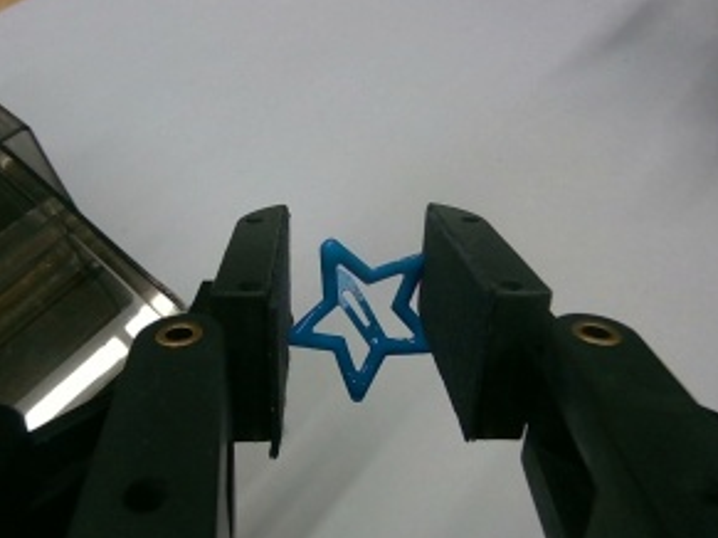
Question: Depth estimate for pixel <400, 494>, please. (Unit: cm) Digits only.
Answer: 20.0

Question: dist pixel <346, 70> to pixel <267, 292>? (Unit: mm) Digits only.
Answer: 281

